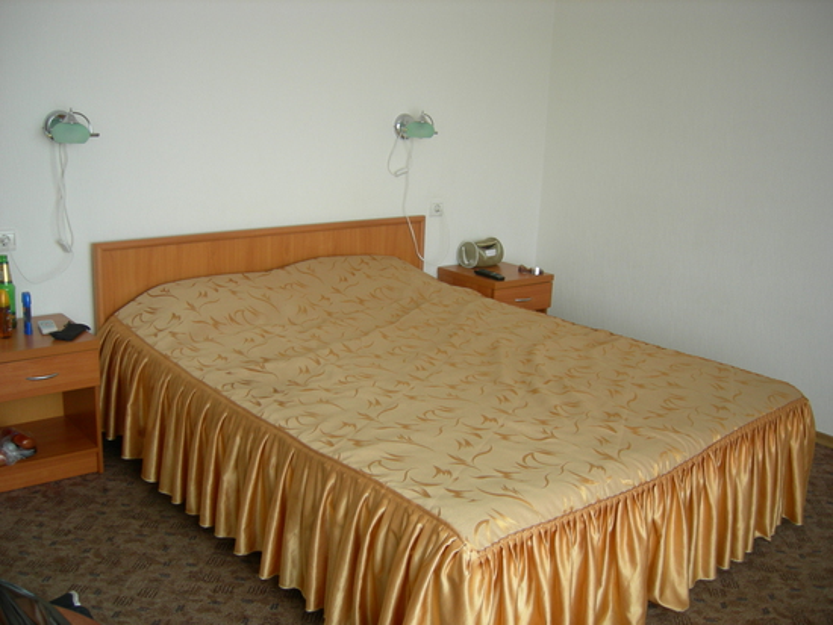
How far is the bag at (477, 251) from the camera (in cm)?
457.2
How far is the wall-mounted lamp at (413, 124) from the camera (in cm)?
420.7
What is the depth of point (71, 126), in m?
3.180
